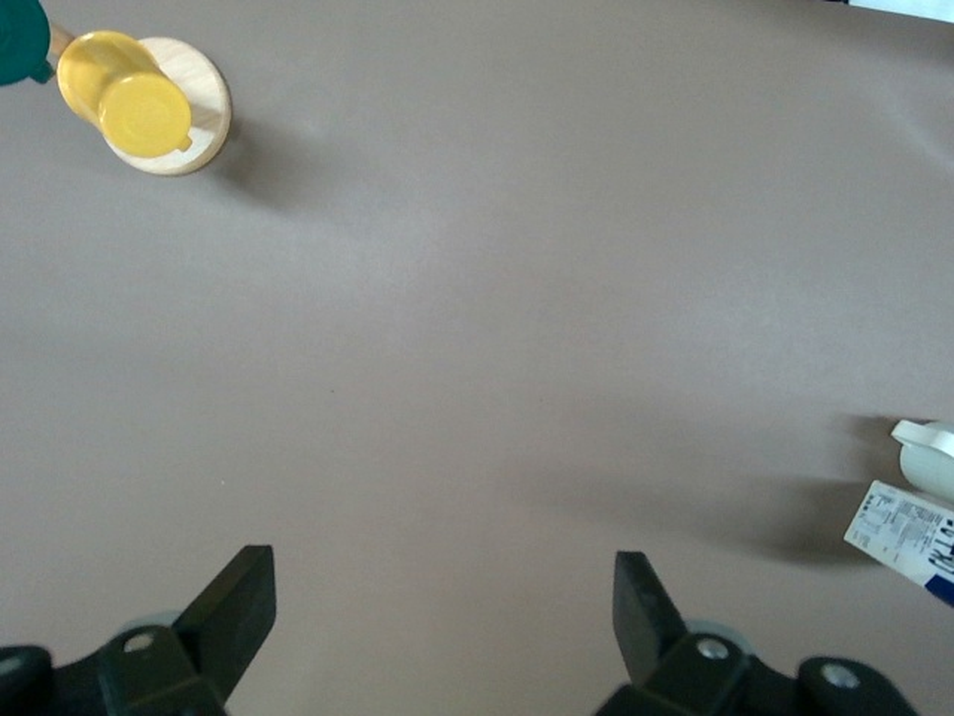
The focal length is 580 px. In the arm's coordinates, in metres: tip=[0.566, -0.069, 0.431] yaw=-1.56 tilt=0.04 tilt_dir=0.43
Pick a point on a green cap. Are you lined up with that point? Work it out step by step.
Green cap: pixel (32, 51)
Going straight down, the gripper lands at: (478, 401)
Gap right in the picture ~ -0.250 m
Gap up in the picture ~ 0.241 m
Picture right, in the arm's axes = (cos(yaw), sin(yaw)) = (cos(-1.56), sin(-1.56)) = (0.011, -1.000)
Picture up, in the arm's axes = (-sin(yaw), cos(yaw)) = (1.000, 0.011)
Move = gap right * picture right + gap up * picture up = -0.250 * (0.011, -1.000) + 0.241 * (1.000, 0.011) = (0.238, 0.253) m
Goal = tip + move = (0.566, -0.069) + (0.238, 0.253) = (0.804, 0.184) m
Length of the move = sqrt(0.238**2 + 0.253**2) = 0.347 m
Lined up (within 0.02 m)? 0.347 >= 0.02, so no
